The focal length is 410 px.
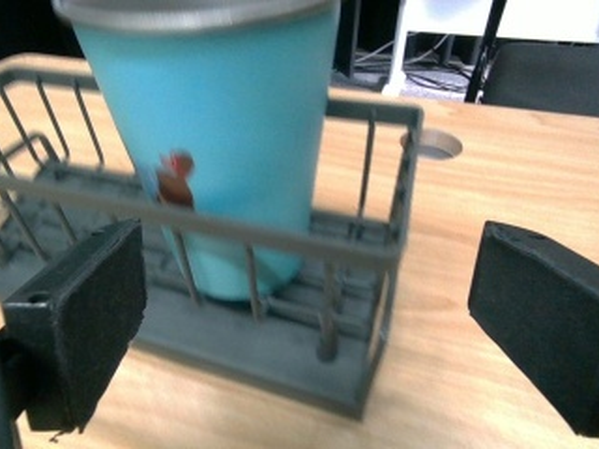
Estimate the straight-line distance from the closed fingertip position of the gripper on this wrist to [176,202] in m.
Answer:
0.049

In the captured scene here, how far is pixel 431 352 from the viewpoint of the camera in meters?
0.206

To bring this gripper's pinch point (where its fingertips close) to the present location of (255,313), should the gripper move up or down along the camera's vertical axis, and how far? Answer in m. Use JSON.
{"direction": "down", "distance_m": 0.032}

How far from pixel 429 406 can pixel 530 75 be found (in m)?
0.844

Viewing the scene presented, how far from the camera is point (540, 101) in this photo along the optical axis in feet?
2.460

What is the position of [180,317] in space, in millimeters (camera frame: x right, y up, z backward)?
(-58, -45, -195)

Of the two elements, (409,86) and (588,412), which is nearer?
(588,412)

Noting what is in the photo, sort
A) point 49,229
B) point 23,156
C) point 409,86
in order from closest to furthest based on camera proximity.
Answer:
point 49,229, point 23,156, point 409,86

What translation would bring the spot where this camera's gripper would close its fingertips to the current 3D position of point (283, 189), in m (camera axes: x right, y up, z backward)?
(-0.005, 0.018, -0.027)

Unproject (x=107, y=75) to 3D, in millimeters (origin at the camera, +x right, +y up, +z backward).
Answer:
(-53, 41, -109)

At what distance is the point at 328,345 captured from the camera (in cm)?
17.2

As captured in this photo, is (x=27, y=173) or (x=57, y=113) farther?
(x=57, y=113)

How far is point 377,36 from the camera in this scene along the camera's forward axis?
6.745 feet

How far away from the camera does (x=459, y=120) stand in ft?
1.240

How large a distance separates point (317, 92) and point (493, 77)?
0.848 m

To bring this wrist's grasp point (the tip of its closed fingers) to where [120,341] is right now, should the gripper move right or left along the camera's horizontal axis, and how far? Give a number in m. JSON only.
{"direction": "left", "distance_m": 0.035}

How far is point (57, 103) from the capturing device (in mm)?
413

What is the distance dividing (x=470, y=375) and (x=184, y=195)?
15.8 centimetres

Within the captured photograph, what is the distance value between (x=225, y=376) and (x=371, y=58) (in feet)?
6.926

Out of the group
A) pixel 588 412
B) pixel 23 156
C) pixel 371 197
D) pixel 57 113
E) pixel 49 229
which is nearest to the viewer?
pixel 588 412

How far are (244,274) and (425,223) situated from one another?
0.493 feet

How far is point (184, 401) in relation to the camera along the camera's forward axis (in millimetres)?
184

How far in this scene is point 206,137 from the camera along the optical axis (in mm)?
115

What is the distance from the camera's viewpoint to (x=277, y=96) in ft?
0.373

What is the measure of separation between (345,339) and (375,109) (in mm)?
113

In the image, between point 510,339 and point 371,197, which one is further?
point 371,197

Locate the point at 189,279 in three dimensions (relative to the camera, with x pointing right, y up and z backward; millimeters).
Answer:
(-49, -25, -178)
